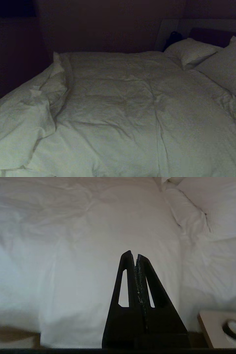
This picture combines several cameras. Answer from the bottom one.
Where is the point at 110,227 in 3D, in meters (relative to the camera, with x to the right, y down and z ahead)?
(-0.024, -0.118, 0.502)

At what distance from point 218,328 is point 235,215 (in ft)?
1.22

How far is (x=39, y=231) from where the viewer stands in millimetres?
523

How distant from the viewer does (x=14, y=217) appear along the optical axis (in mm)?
574

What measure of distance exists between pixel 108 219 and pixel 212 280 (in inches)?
15.71

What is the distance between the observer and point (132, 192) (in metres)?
0.72

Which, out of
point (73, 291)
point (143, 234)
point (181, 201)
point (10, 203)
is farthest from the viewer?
point (181, 201)

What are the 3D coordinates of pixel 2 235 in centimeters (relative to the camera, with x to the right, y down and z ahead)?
(-35.3, -9.0, 49.2)

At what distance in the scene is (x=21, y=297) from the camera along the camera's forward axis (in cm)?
44.5

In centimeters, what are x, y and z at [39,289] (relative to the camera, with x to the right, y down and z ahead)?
(-21.5, 6.6, 43.8)

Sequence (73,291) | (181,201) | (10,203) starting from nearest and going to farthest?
(73,291)
(10,203)
(181,201)

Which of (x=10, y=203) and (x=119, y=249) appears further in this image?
(x=10, y=203)

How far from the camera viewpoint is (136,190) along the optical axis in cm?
73.6

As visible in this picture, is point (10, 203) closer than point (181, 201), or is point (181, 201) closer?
point (10, 203)

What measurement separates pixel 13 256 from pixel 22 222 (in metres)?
0.16

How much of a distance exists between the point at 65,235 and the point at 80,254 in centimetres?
10.0

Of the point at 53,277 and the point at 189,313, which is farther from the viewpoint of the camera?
the point at 189,313

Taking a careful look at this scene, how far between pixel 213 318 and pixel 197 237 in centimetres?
28.0

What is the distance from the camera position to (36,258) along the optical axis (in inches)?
17.96

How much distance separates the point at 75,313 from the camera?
39.8 centimetres

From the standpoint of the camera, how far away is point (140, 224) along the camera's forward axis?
52.3 cm

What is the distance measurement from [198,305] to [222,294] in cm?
8.1

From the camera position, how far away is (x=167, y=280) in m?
0.42
